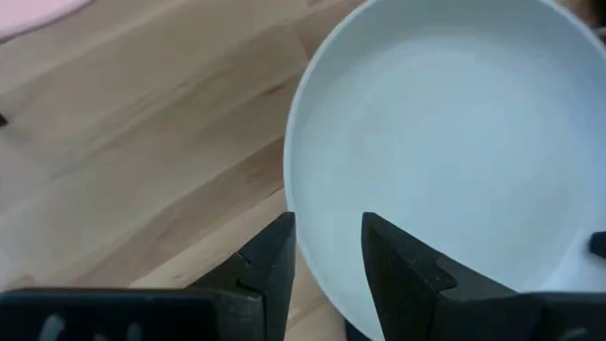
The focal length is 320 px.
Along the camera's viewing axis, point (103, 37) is 240 mm out.
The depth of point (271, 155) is 300 mm.
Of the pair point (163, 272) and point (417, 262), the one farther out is point (163, 272).
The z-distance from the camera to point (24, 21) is 224 mm.
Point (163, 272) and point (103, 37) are 203 mm apart.
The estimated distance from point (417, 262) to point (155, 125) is 251 mm.
